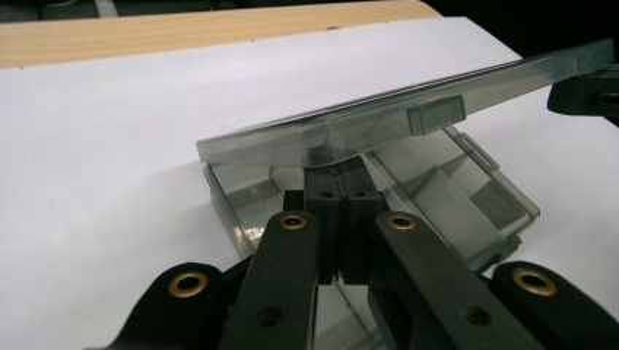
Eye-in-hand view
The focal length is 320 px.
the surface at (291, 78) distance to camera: 0.317 m
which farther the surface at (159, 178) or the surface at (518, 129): the surface at (518, 129)
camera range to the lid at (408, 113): 0.091 m
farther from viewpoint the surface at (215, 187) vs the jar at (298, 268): not found
